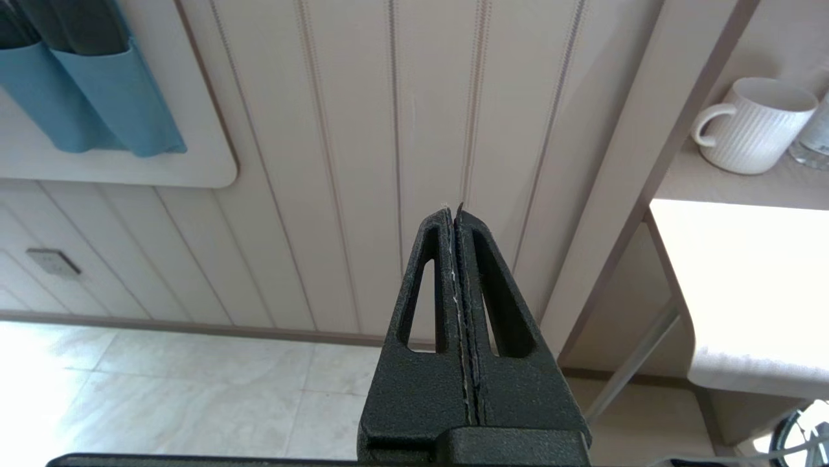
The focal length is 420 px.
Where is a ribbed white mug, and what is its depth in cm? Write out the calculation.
Position in the image: (767, 107)
Endpoints: (723, 99), (786, 147)
Span in pixels = √((786 - 723)² + (147 - 99)²) = 79 px
Real span ≈ 8.9 cm
Depth = focal length × real span / span in pixels = 420 × 8.9 / 79 = 47.3 cm
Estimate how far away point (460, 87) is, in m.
0.587
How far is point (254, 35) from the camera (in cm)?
55.4
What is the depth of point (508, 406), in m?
0.072
